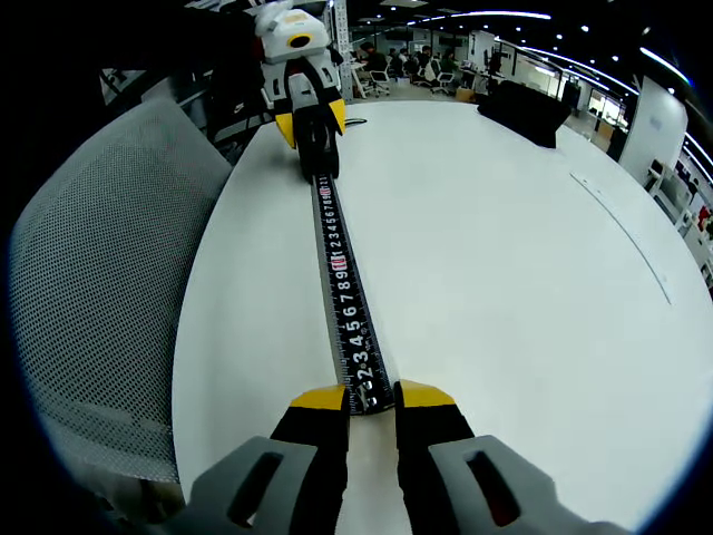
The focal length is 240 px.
Query: Which is at less depth: the spot at pixel 362,185 or the blade located at 343,302?
Result: The blade located at 343,302.
Query: Which of these is closer to the viewer: the spot at pixel 475,251 or the spot at pixel 491,152?
Result: The spot at pixel 475,251.
Query: Of the two, the spot at pixel 271,171 and the spot at pixel 350,287, which one is farther back?
Result: The spot at pixel 271,171.
Query: How much distance lies between the spot at pixel 296,300 and the blade located at 343,302, point to point?
Result: Approx. 3.9 cm.
Query: Does the camera see the spot at pixel 296,300 at a greater distance than the spot at pixel 461,151?
Result: No.
Query: If you measured straight from the spot at pixel 350,287 to the spot at pixel 491,152 with a ruler, what would you get?
Result: Approx. 33.9 cm.
